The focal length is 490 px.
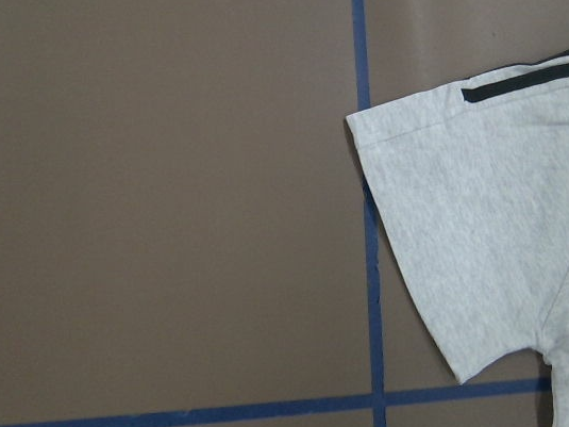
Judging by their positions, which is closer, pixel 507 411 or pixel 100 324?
pixel 100 324

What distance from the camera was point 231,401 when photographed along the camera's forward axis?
331mm

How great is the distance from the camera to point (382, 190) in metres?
0.37

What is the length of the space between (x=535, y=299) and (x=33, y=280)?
1.194 feet

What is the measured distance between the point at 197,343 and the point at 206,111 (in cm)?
16.3

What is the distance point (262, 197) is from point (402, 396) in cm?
17.5

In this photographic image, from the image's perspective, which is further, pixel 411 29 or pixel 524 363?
pixel 411 29

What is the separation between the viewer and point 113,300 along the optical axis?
32.7 centimetres

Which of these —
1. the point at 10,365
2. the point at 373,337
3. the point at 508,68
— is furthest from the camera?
the point at 508,68

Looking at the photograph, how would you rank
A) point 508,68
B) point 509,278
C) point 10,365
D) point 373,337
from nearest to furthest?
point 10,365, point 373,337, point 509,278, point 508,68

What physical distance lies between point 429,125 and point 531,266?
13.8 centimetres

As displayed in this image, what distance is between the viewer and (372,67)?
15.32 inches

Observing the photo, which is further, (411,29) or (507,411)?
(411,29)

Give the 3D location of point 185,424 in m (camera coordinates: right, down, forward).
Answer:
(-0.065, 0.138, 0.323)

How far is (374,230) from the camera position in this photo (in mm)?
369

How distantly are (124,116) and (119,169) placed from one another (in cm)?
3.8

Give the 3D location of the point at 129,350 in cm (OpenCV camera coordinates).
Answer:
(-10.2, 9.0, 32.4)

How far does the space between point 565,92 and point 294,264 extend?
0.28 meters

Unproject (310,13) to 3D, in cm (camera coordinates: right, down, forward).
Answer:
(2.0, -15.5, 38.7)

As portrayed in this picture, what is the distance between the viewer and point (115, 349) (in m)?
0.32

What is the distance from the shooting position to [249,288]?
13.58 inches

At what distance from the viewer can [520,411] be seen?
1.202 ft

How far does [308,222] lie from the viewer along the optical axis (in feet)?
1.18
